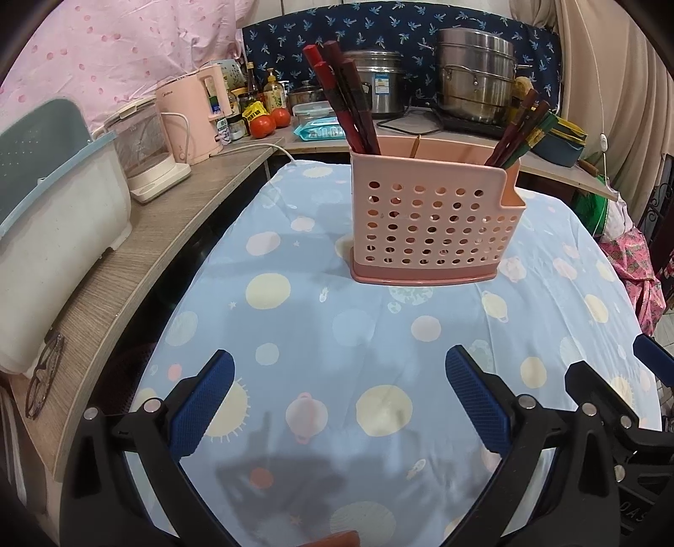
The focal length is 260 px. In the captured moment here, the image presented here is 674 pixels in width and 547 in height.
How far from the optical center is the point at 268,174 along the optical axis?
621 mm

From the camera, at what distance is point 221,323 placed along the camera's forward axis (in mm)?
259

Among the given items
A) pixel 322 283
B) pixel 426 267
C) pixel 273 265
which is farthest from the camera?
pixel 273 265

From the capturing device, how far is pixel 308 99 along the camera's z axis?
87.3 centimetres

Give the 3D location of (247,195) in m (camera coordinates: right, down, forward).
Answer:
(-0.194, -0.167, 0.517)

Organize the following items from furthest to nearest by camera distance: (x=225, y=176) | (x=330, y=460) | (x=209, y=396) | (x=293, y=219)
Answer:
(x=225, y=176) → (x=293, y=219) → (x=330, y=460) → (x=209, y=396)

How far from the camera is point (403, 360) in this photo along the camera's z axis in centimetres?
22.2

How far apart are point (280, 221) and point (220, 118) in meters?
0.544

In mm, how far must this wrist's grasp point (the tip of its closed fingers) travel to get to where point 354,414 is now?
102

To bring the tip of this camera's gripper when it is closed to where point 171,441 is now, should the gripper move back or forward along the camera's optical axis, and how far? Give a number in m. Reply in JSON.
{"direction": "back", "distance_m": 0.082}

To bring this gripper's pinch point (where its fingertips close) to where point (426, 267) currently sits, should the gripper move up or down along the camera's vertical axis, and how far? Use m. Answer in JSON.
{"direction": "up", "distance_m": 0.040}

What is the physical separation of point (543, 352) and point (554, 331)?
39 millimetres

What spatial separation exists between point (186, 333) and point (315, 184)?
1.118 feet

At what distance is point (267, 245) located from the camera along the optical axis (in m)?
0.340

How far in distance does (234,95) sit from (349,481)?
109.1 cm

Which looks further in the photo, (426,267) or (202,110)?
(202,110)

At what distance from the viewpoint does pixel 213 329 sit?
0.255 meters

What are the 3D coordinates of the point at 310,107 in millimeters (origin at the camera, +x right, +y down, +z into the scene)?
(-90, -545, 724)

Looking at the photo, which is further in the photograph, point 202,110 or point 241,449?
point 202,110

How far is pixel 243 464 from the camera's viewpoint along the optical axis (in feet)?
0.521

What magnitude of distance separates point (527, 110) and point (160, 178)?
0.631m

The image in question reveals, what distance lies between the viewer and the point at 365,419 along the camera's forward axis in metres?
0.187

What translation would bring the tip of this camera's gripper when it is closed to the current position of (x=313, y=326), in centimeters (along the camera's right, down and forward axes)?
(-2.4, 1.8, 12.3)

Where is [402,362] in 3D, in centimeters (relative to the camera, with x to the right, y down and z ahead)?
(5.9, 8.2, 22.1)

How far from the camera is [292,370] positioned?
222mm

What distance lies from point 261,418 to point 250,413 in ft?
0.037

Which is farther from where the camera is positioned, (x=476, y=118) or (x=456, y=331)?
(x=476, y=118)
